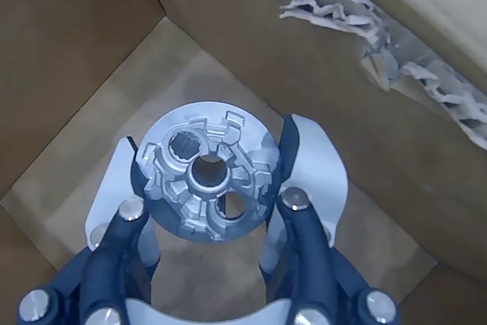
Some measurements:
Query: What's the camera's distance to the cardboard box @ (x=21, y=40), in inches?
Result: 5.9 in
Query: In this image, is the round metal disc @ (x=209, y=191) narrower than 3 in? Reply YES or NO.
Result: YES
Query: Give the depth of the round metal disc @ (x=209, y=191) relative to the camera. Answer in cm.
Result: 10.2 cm
